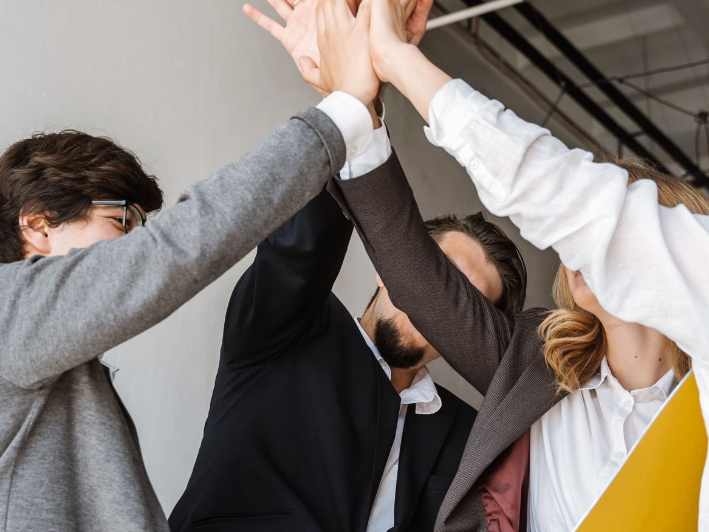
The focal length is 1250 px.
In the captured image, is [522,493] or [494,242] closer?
[522,493]

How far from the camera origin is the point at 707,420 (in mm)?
1157

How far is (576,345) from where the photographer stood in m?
1.79

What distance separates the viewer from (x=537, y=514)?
1766 mm

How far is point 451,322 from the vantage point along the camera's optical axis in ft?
6.39

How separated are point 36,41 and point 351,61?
1861 mm

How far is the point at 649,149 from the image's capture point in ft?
24.3

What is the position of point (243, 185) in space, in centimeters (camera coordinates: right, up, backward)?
(-12, 9, -133)

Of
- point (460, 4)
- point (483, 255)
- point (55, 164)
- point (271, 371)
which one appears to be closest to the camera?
point (55, 164)

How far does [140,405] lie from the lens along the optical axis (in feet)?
11.1

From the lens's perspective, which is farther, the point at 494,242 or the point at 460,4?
the point at 460,4

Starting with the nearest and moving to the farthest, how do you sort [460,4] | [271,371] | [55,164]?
[55,164] → [271,371] → [460,4]

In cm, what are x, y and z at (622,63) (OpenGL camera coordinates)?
(147, 111, -689)

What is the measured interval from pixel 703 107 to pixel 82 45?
186 inches

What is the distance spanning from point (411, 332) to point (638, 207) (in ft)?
3.88

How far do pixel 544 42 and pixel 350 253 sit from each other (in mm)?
2665

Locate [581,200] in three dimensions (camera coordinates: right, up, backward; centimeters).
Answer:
(21, 6, -116)

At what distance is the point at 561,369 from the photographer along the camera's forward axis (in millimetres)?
1786

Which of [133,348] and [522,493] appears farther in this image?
[133,348]

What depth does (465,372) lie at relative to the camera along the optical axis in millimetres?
2018

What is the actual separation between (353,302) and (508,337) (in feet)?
8.32

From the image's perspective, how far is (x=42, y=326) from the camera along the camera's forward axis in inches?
52.3

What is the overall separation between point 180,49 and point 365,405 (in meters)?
2.06
